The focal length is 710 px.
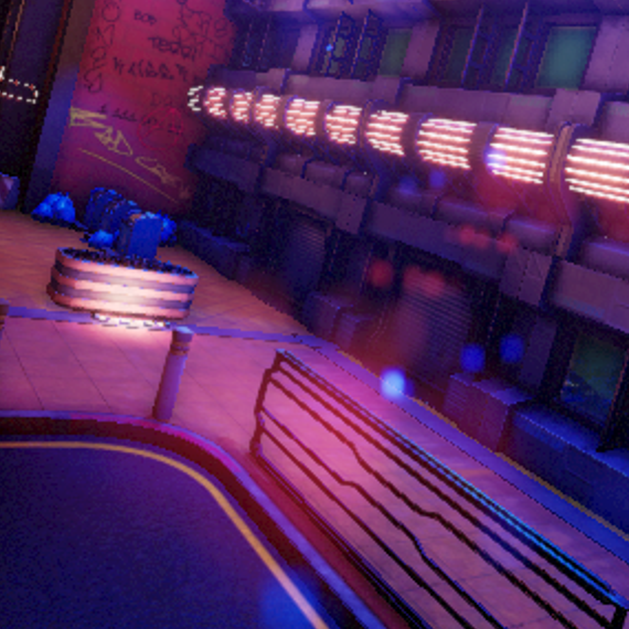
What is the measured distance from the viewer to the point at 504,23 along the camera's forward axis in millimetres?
11980

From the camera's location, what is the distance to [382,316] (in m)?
13.8

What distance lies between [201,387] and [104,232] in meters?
9.20

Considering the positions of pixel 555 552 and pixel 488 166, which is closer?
pixel 555 552

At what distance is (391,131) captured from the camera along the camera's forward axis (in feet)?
41.7

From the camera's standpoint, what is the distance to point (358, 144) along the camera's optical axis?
44.8 ft

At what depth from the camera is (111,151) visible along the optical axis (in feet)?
69.9

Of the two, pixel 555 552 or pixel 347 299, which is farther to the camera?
pixel 347 299

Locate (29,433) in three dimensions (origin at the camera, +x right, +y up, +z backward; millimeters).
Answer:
(-2852, -1185, -8247)

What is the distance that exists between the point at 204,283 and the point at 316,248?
9.13 ft

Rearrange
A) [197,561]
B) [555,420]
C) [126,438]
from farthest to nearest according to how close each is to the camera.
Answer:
[555,420] > [126,438] > [197,561]

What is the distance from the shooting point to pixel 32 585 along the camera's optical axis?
5.83 m

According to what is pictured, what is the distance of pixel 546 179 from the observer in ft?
30.8

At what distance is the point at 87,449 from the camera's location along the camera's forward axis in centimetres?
818

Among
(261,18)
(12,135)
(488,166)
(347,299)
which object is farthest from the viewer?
(12,135)

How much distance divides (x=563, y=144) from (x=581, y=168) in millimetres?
459

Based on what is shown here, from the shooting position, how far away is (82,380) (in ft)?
31.2

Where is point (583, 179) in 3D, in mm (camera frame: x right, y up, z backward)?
(3633, 1827, -8904)

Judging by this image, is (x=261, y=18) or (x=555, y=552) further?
(x=261, y=18)

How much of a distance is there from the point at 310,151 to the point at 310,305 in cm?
404

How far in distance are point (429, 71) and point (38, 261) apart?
867 cm

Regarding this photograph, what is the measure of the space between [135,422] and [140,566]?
2.51 metres

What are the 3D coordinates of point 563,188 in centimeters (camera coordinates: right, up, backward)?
(347, 176, -925)
